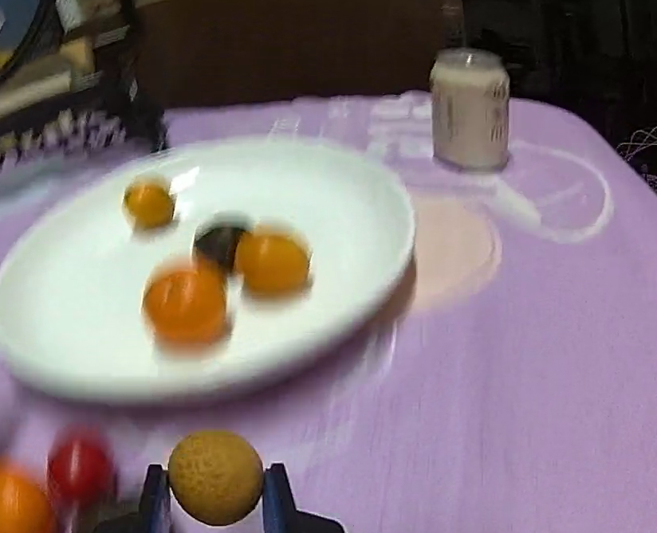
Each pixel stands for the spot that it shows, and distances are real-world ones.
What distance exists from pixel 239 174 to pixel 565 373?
268 mm

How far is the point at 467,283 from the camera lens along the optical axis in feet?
0.875

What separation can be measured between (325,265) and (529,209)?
6.31 inches

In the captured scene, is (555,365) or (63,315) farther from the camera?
(63,315)

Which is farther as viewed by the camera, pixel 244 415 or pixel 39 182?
pixel 39 182

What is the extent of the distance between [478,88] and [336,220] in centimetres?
16.0

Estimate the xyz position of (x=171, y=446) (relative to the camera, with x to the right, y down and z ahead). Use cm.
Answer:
(-6.6, 7.7, 19.2)

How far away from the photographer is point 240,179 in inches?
14.46

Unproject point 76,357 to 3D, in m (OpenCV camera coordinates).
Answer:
(-0.133, 0.046, 0.231)

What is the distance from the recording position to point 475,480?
0.170 meters

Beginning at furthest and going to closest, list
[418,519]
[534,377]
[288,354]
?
[534,377] > [288,354] > [418,519]

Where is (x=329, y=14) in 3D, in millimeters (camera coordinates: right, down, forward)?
(30, -558, 986)

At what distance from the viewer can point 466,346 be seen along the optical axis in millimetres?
229

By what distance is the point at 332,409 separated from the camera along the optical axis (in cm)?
20.5

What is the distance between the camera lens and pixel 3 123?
0.411 metres

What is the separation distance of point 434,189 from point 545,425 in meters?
0.214

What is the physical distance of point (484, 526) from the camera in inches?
6.05

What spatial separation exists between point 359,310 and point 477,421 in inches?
2.69

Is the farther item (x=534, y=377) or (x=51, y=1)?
(x=51, y=1)

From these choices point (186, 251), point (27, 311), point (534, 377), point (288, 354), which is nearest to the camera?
point (288, 354)

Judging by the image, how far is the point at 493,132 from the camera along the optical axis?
0.368 metres

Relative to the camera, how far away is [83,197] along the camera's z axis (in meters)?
0.340

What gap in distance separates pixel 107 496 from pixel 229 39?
1.090m
